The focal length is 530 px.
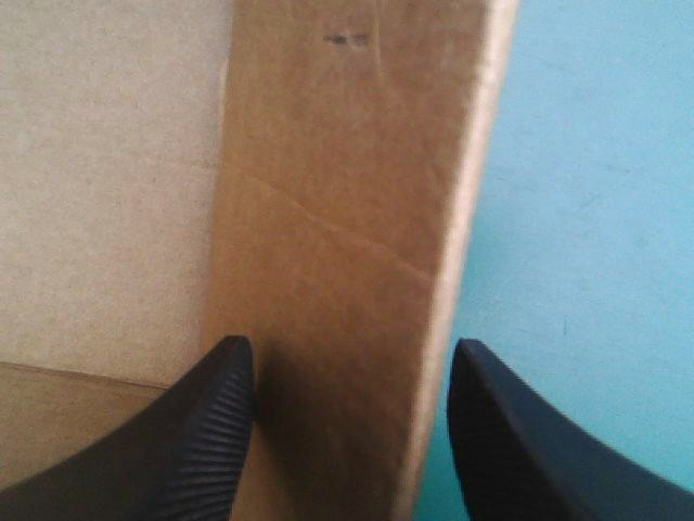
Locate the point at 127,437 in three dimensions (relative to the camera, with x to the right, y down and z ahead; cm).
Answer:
(-3.1, 2.9, 7.8)

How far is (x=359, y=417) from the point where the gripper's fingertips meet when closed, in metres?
0.03

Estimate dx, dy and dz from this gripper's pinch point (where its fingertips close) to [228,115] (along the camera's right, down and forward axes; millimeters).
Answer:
(-36, -67, 36)

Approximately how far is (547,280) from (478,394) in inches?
3.57

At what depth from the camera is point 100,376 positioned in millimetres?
182

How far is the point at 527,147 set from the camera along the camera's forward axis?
0.17 meters

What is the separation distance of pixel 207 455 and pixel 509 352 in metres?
0.12

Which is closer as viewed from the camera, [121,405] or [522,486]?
[522,486]

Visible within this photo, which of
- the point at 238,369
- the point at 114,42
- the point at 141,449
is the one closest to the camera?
the point at 141,449

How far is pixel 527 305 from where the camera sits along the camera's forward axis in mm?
180

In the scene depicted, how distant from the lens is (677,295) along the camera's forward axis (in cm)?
17.8

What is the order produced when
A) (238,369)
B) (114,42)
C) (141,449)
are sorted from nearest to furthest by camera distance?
(141,449), (238,369), (114,42)

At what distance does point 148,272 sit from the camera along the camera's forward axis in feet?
0.58

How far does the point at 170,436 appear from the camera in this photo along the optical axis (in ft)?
0.26

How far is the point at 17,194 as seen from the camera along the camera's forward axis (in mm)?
173

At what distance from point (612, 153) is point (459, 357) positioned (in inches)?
3.88

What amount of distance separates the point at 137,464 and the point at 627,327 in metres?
0.16

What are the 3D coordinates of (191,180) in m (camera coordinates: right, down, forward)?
(-0.050, -0.018, 0.172)

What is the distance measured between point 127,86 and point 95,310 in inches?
2.90

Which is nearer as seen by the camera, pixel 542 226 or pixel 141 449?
pixel 141 449

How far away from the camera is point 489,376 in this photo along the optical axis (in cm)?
9.9

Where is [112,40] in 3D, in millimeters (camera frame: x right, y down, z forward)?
(-71, -59, 164)

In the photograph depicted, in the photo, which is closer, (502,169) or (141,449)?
(141,449)

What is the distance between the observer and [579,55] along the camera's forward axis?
165 millimetres

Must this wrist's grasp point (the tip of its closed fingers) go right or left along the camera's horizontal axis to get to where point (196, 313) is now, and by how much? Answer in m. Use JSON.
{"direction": "left", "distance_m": 0.051}

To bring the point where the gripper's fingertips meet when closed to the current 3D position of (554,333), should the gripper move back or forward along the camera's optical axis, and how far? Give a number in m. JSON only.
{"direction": "forward", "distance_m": 0.059}

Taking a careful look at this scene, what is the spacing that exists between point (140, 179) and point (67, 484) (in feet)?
0.41
